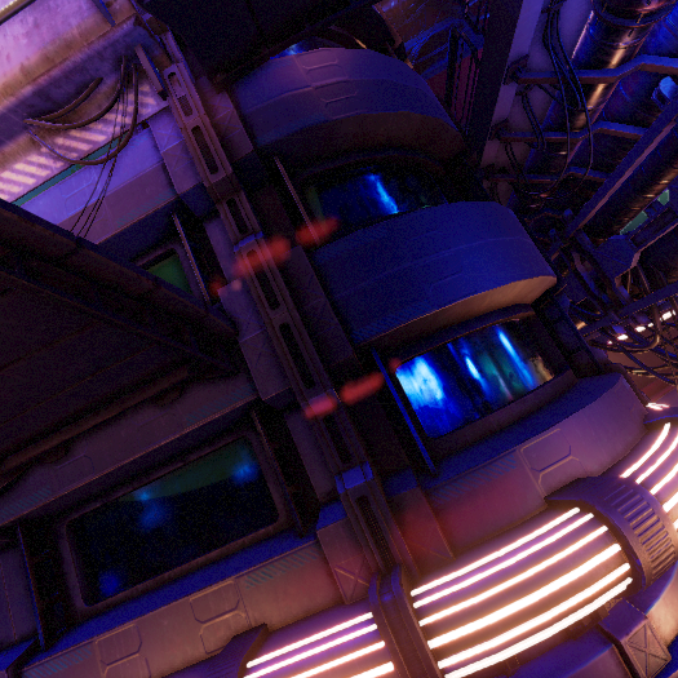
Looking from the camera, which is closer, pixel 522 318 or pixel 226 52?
pixel 226 52

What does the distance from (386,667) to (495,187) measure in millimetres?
10991

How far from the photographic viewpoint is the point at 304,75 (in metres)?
5.79

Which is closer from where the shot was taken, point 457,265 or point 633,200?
point 457,265

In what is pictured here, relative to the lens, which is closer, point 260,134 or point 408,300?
point 408,300

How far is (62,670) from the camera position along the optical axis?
4.76 m

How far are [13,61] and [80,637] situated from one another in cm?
730

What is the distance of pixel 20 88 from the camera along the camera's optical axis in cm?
516

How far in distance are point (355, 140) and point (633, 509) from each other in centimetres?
546

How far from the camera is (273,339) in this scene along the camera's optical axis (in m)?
4.66

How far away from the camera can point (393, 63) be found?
262 inches

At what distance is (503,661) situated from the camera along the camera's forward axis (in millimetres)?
3911

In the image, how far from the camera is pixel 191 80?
18.2ft

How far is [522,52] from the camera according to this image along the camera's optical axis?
664 cm

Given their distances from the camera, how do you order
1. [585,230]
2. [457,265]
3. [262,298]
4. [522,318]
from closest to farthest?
[262,298] → [457,265] → [522,318] → [585,230]

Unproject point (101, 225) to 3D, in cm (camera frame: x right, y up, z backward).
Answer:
(-341, 163, -573)

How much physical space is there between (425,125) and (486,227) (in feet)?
7.11

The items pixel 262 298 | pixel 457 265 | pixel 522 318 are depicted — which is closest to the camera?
pixel 262 298

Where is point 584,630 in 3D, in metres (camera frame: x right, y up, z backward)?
(2.29, -2.73, -4.05)

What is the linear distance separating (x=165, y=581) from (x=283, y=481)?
2185mm

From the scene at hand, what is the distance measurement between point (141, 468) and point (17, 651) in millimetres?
2673

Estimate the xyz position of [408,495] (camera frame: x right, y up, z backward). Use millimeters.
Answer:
(702, -1587, -4281)

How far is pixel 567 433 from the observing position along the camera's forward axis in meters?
4.72
